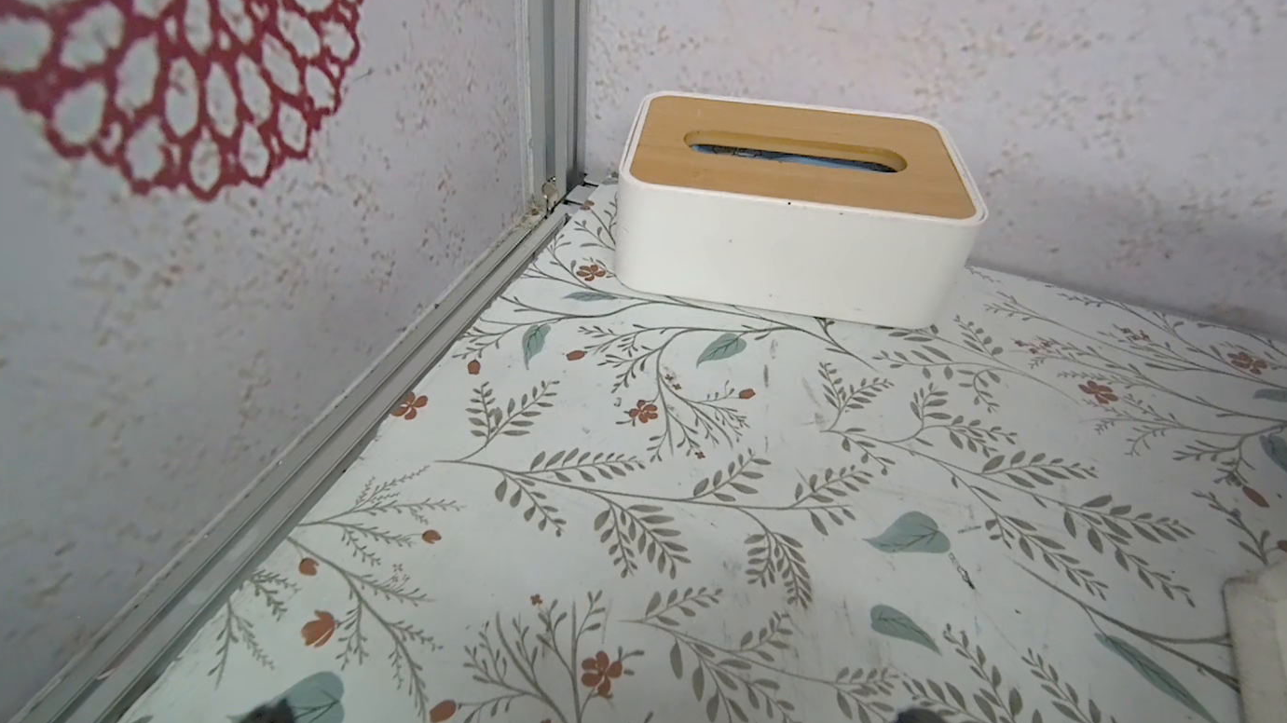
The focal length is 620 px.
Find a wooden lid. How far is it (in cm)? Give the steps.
Location: (787, 181)
Endpoints: (640, 134), (960, 172)
Apparent size = √((960 − 640)² + (172 − 134)²) = 322 px
Actual size ≈ 17.0 cm
Distance from the camera = focal length × actual size ÷ apparent size = 620 × 17.0 ÷ 322 = 32.7 cm
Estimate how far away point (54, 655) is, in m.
0.241
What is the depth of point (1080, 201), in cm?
36.3
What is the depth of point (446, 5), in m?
0.340
